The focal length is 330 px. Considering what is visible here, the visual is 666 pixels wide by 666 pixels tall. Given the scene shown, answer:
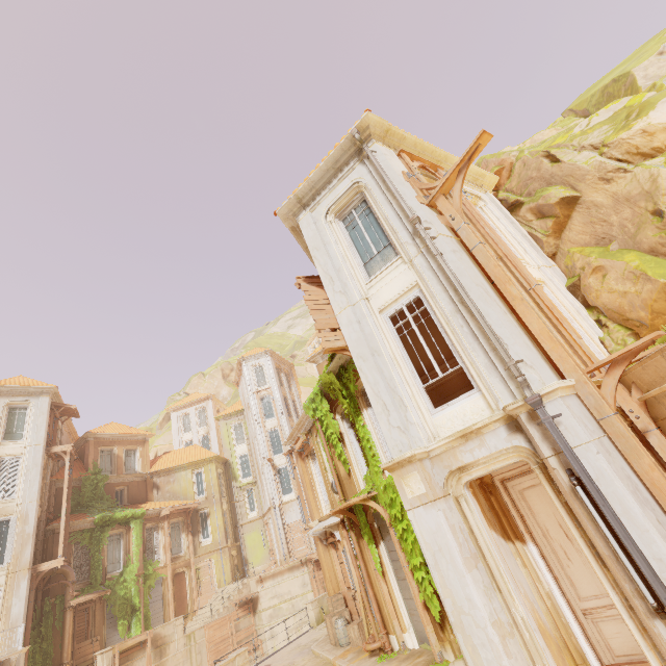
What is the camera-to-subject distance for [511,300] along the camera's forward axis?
21.3 ft

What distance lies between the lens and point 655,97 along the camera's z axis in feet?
26.8

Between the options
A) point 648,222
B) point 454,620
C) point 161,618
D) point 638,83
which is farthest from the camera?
point 161,618

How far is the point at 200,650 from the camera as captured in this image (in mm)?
22219

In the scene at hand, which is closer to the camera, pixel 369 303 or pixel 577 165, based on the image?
pixel 369 303

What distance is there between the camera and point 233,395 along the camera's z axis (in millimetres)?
59656

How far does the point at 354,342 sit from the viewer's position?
27.3 feet

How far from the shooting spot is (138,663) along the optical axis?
19.8 meters

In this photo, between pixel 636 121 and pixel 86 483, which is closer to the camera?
pixel 636 121

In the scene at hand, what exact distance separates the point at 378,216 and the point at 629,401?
275 inches

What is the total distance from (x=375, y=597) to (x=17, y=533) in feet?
76.4

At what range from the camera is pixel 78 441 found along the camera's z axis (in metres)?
31.0

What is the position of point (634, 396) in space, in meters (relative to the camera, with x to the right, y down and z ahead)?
(5.95, 1.26, 6.58)

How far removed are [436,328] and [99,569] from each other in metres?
30.1

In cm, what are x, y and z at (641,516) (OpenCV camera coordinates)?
(415, 247, 448)

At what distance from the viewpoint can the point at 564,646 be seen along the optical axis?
6555 millimetres

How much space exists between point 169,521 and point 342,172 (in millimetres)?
33398

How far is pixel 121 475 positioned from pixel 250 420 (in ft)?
41.9

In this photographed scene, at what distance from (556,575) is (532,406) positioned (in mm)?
4645

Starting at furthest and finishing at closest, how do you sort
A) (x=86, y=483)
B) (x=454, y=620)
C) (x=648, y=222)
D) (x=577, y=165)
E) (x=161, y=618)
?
(x=86, y=483) → (x=161, y=618) → (x=577, y=165) → (x=648, y=222) → (x=454, y=620)

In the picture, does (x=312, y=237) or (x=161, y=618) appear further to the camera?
(x=161, y=618)

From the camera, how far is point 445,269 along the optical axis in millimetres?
6934

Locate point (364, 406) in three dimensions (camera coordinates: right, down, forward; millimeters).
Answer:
(1174, 2713, 12312)
